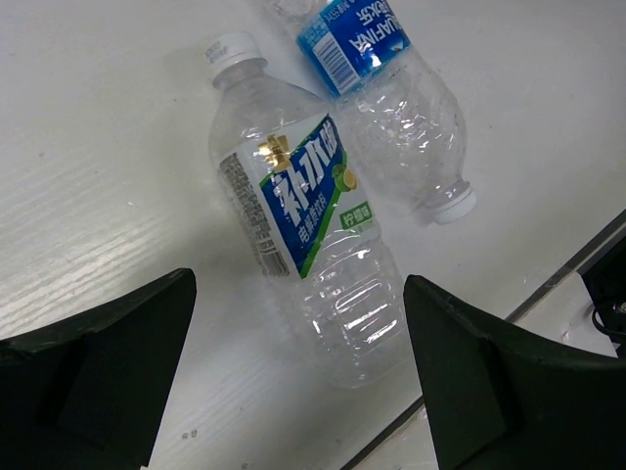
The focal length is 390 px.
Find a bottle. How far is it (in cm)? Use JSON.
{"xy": [279, 156], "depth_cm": 18.3}
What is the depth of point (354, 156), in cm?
25.3
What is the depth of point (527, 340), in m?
0.083
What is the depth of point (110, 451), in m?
0.091
